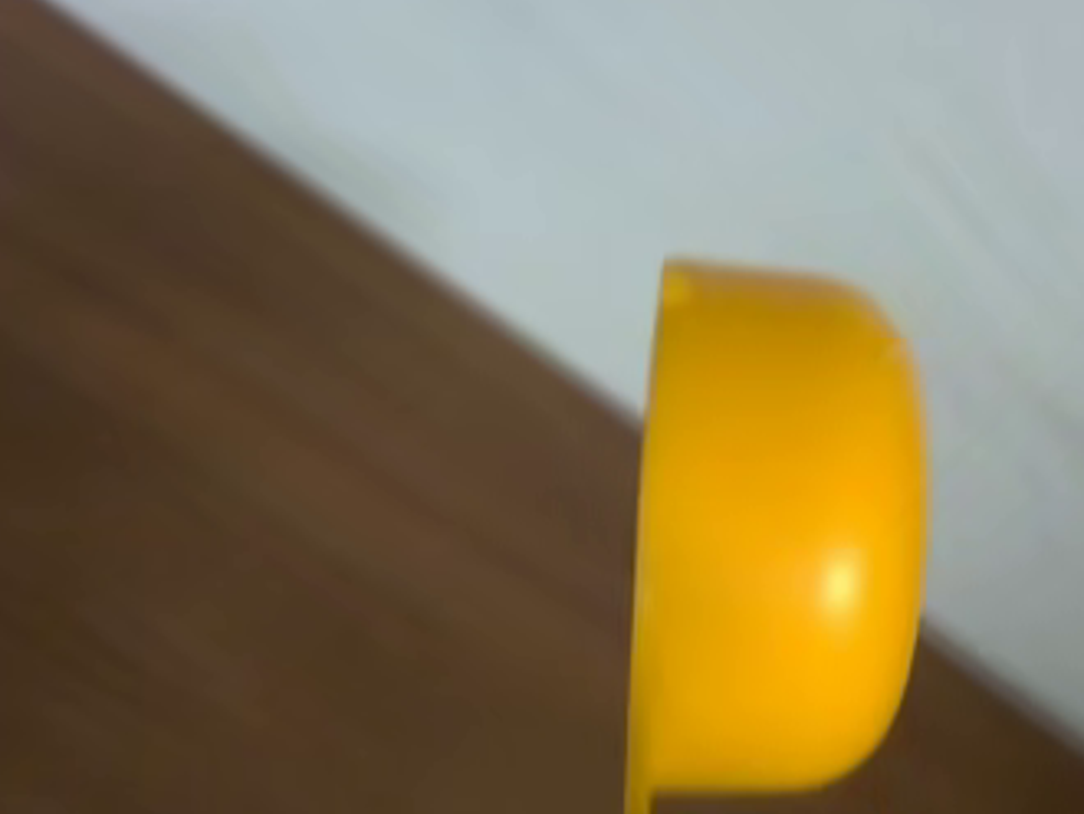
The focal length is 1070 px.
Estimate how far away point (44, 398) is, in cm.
36.6
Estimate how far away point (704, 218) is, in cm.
42.0
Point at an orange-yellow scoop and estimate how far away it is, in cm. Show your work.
Position in the image: (783, 448)
Edge pixels: (768, 789), (795, 278)
Apparent size = √((795 − 768)² + (789 − 278)²) = 512 px
True size ≈ 5.2 cm
Distance = focal length × true size / apparent size = 1070 × 5.2 / 512 = 10.9 cm
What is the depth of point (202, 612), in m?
0.357
